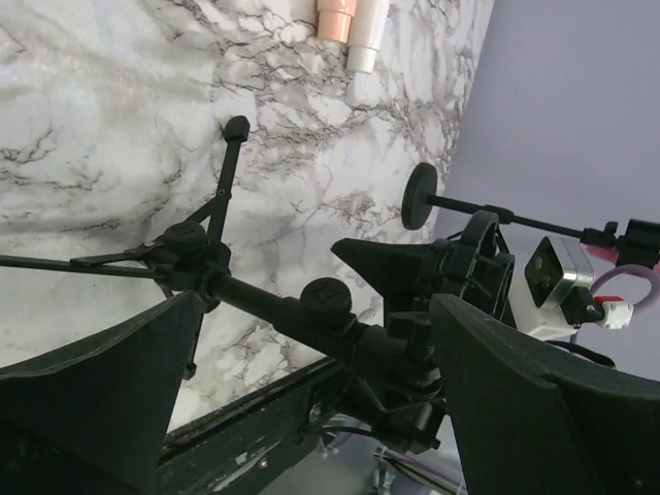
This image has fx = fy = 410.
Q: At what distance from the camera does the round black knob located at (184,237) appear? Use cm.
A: Roughly 22 cm.
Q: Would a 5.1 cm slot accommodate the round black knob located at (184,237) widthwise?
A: Yep.
